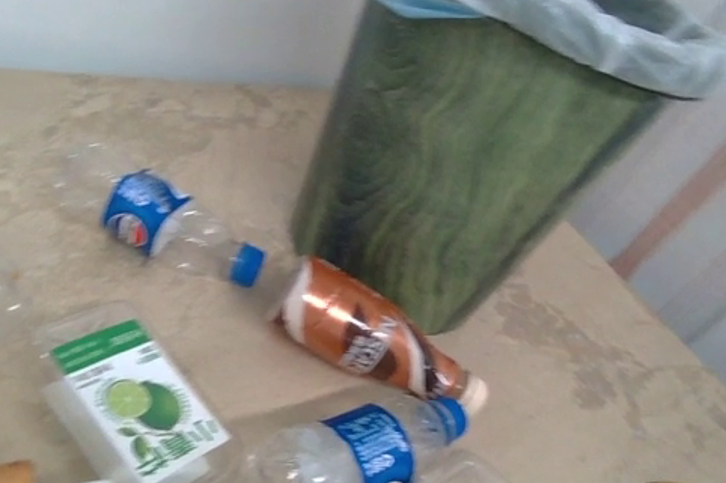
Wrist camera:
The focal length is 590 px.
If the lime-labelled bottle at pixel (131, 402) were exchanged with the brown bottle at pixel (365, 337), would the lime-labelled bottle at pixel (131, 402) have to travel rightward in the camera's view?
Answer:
Yes.
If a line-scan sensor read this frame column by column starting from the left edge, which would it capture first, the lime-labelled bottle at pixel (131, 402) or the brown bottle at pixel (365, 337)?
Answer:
The lime-labelled bottle.
